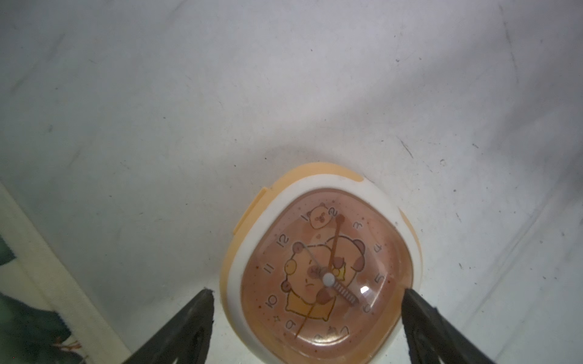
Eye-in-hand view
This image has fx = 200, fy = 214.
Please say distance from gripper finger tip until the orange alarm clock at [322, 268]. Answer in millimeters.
16 mm
